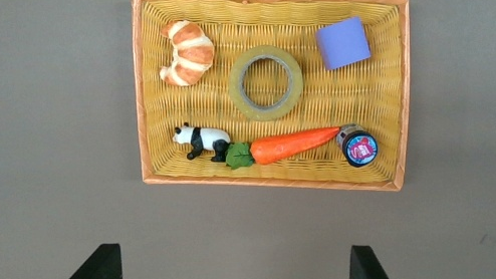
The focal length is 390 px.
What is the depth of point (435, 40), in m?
0.62
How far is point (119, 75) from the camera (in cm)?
63.8
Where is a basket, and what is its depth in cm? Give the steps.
Location: (364, 92)
Opposite edges: (136, 88), (408, 93)
Apparent size = sqrt((408 - 136)^2 + (93 - 88)^2) = 272 px
Physical size: about 39.8 cm
Depth = focal length * physical size / apparent size = 390 * 39.8 / 272 = 57.1 cm
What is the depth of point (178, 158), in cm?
62.8
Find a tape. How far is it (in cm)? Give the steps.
Location: (258, 112)
Opposite edges: (266, 45), (266, 119)
Apparent size = 119 - 45 = 74 px
Physical size: about 11.1 cm
Depth = focal length * physical size / apparent size = 390 * 11.1 / 74 = 58.5 cm
